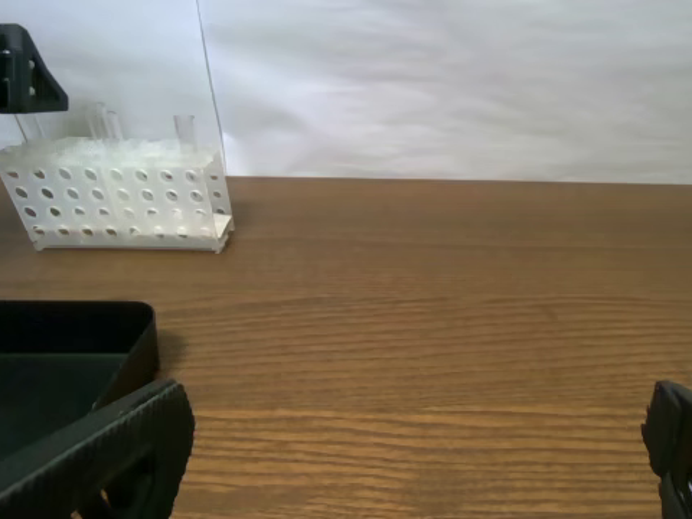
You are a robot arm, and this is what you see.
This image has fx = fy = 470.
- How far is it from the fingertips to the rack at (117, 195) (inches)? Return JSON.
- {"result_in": 17.0}
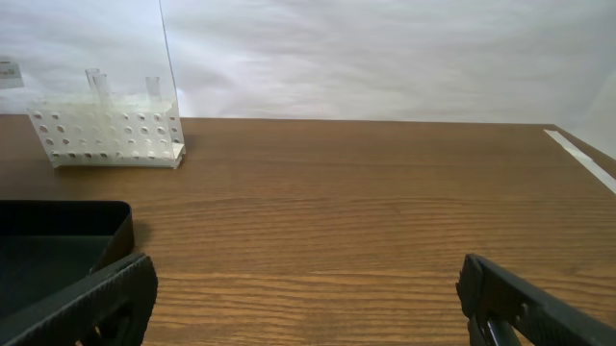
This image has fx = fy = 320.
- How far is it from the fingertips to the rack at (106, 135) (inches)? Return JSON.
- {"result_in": 17.1}
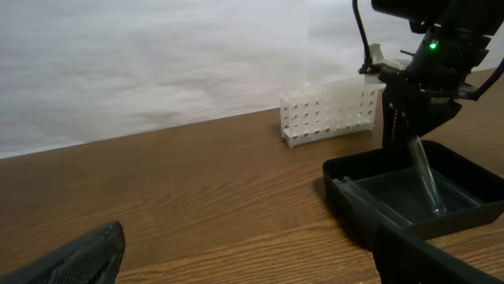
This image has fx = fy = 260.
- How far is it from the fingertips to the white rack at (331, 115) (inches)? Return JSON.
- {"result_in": 16.7}
